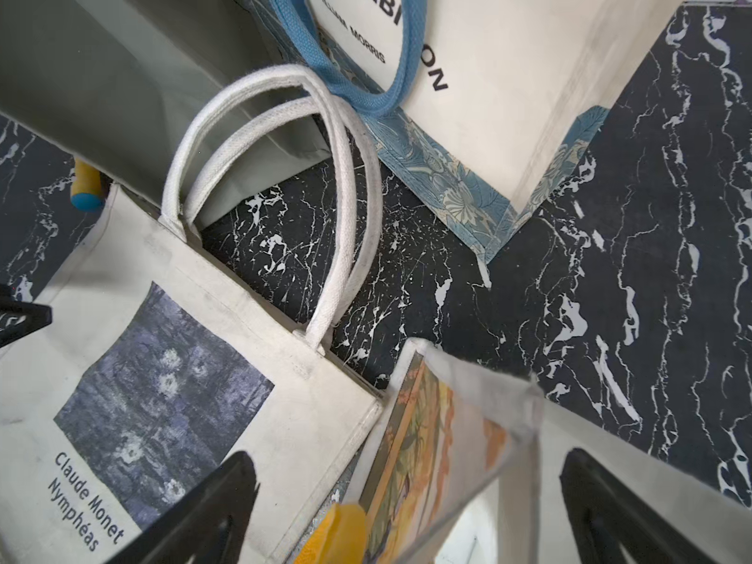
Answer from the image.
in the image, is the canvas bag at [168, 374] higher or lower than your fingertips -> higher
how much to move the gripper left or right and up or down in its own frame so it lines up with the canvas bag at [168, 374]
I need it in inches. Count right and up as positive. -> (-9.5, -4.9)
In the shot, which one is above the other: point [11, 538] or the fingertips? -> the fingertips
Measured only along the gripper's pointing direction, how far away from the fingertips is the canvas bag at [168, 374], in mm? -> 177
